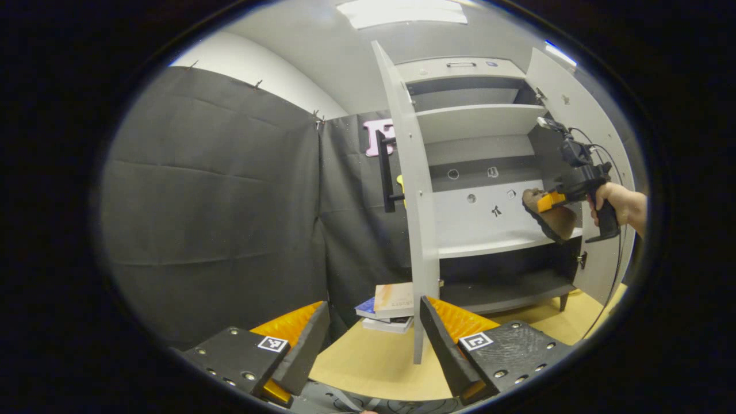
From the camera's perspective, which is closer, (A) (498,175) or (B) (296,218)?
(A) (498,175)

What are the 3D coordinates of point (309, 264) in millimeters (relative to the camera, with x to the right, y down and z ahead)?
(-356, 366, 987)

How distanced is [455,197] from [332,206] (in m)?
0.78

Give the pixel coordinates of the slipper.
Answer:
(549, 215)

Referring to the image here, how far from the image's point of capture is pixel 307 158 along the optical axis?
3.829ft

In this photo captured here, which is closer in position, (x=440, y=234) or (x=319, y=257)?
(x=440, y=234)

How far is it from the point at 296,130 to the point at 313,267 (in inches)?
41.52

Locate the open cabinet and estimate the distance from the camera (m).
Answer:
(477, 121), 0.502 m

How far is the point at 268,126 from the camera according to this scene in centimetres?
89.6

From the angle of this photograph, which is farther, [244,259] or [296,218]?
[296,218]

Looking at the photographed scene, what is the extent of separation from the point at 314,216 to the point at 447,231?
2.594ft

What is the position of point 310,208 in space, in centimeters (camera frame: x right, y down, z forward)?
(-37.2, -0.8, 111.0)

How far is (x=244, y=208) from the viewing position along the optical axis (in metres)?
0.72

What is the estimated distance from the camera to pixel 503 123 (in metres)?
0.47

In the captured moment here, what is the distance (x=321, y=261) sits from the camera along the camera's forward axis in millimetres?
1081

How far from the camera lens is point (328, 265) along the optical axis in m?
1.18

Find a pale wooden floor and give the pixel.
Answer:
[368, 368]

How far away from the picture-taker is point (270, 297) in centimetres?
71.3

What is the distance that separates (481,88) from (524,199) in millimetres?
536

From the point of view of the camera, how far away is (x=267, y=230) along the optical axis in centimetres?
81.1
